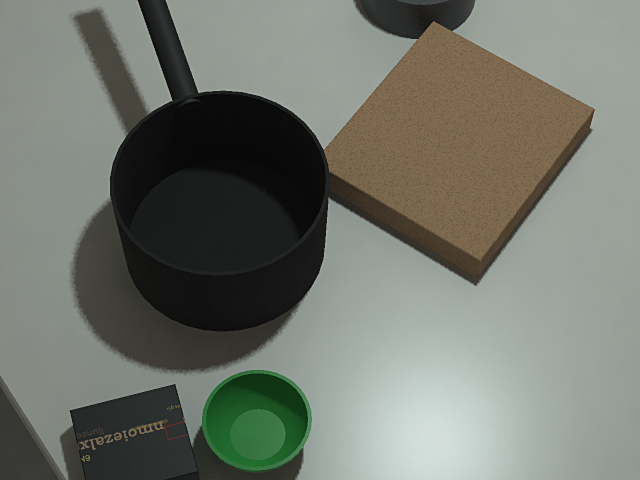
I want to know how far the spot at pixel (611, 448) is from the camera.
Answer:
1.2 m.
Can you measure the bowl at (256, 420) to the spot at pixel (238, 179)?
Answer:
0.2 m.
I'd like the distance from the camera to the bowl at (256, 420).
Answer:
1.2 m.
In this picture, how far from the camera is the box at (455, 147)?
Answer:
1.3 m.
For the log: distance between the box at (455, 147) and the pot at (218, 199)?
Answer:
0.2 m.
